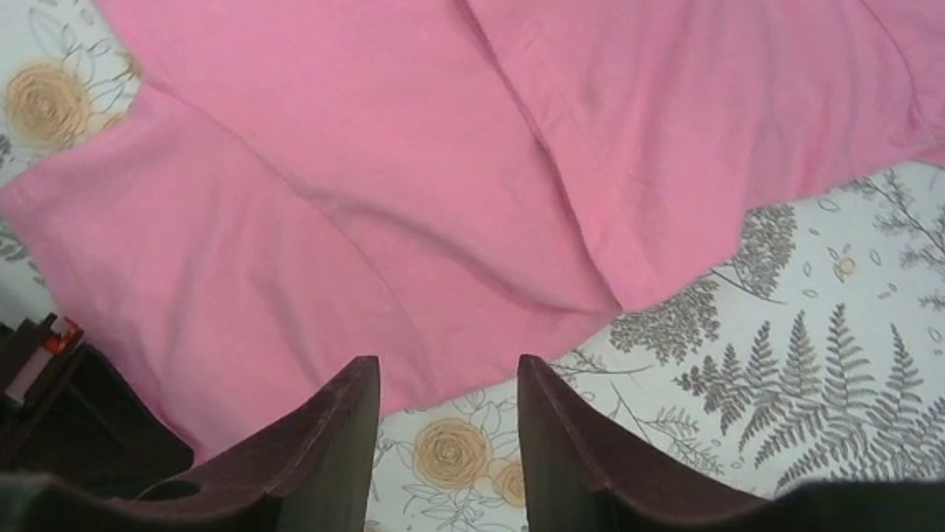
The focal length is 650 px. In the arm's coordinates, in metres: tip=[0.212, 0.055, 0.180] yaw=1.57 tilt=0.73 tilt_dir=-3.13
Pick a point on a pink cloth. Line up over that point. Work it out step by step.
Pink cloth: at (443, 127)
Where the gripper would land: (455, 276)
Error right in the image ≈ -0.006 m
Error up in the image ≈ 0.071 m
Image right, in the arm's axes = (cos(yaw), sin(yaw)) = (cos(1.57), sin(1.57)) = (0.001, 1.000)
Image up, in the arm's axes = (-sin(yaw), cos(yaw)) = (-1.000, 0.001)
Move = error right × image right + error up × image up = -0.006 × (0.001, 1.000) + 0.071 × (-1.000, 0.001) = (-0.071, -0.006) m
Target = tip + move = (0.212, 0.055) + (-0.071, -0.006) = (0.141, 0.049) m
Length of the move = √((-0.071)² + (-0.006)²) = 0.071 m
Already lined up (within 0.02 m)? 0.071 ≥ 0.02, so no
